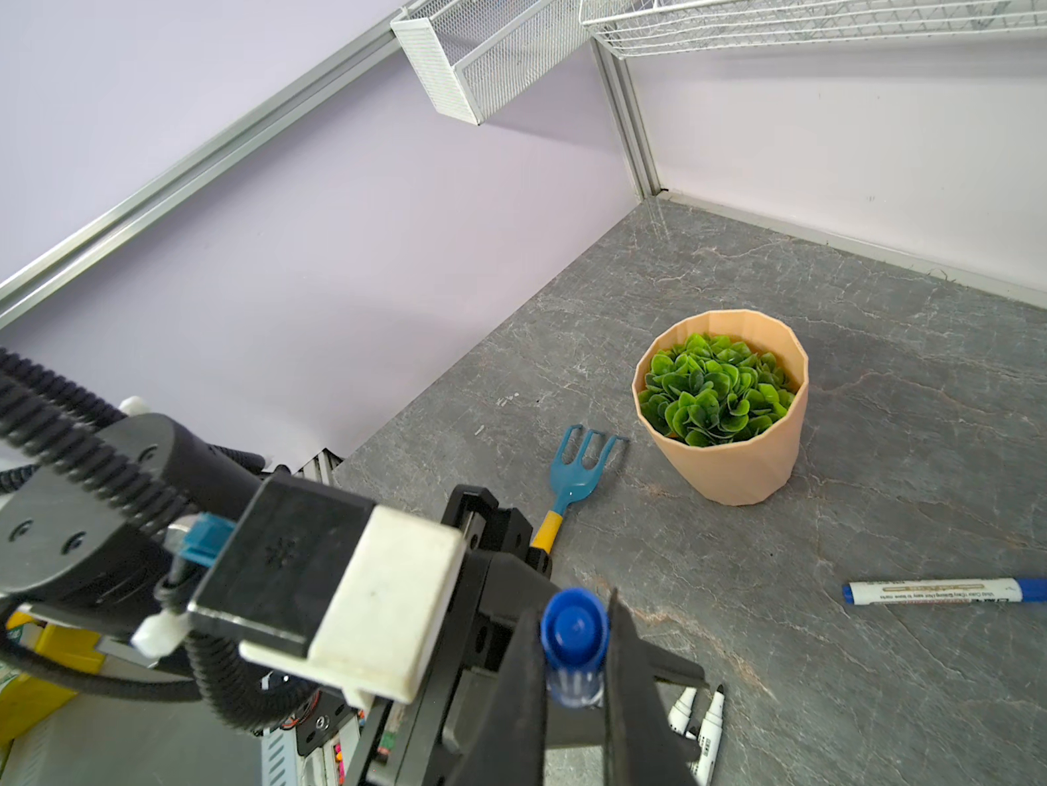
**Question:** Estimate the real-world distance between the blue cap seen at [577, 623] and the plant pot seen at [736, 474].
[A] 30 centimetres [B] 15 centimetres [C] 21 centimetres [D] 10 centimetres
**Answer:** A

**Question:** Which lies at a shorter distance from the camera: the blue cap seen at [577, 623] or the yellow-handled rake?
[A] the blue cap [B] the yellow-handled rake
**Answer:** A

